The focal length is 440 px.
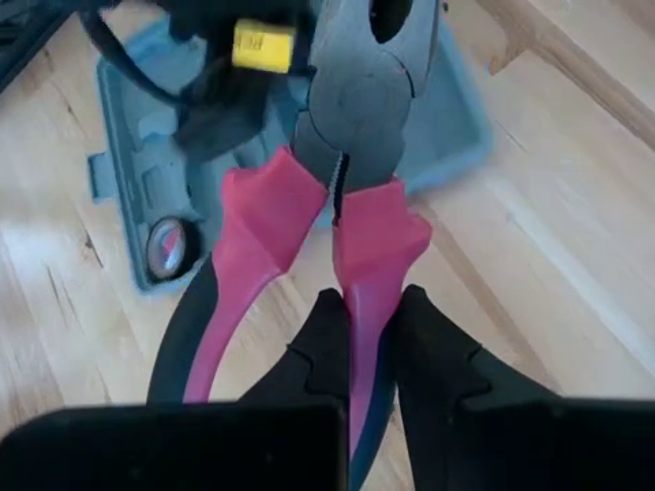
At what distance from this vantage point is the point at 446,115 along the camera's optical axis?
268mm

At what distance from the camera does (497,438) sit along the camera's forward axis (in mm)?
50

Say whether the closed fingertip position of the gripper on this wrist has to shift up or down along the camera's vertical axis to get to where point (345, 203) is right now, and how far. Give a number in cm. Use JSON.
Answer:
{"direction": "up", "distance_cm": 2.7}

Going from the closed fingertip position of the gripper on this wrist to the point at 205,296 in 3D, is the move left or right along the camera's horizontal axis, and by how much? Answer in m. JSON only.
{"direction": "left", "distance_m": 0.037}

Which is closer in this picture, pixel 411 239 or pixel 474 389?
pixel 474 389

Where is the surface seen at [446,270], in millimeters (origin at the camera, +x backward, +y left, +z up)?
(-259, -70, -15)

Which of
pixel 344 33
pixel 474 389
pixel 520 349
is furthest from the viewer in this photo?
pixel 520 349

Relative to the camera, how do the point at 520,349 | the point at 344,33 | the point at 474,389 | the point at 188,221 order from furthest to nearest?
the point at 188,221 > the point at 520,349 > the point at 344,33 > the point at 474,389

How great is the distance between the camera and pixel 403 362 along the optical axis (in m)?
0.08

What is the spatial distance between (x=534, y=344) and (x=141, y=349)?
27.1 cm

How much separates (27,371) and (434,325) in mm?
408

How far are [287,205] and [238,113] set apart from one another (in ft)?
0.44

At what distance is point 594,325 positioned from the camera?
0.23 metres

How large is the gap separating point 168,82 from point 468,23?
0.759ft

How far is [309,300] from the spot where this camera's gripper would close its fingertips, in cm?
18.1

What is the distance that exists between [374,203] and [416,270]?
177 millimetres

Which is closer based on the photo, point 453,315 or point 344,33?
point 344,33

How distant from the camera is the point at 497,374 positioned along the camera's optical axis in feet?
0.22

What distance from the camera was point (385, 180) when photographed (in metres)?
0.10

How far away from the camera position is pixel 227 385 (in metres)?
0.30

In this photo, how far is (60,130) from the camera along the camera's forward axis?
401mm

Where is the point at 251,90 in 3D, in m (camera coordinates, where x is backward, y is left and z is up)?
(-0.215, 0.037, 0.075)

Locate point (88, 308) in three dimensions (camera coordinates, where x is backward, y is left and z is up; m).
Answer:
(-0.359, 0.195, -0.052)

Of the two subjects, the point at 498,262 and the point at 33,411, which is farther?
the point at 33,411

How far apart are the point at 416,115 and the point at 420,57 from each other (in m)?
0.19

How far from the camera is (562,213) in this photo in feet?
0.79

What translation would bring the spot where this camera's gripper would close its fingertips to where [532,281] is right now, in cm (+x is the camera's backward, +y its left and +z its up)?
(-13.1, -10.1, -0.1)
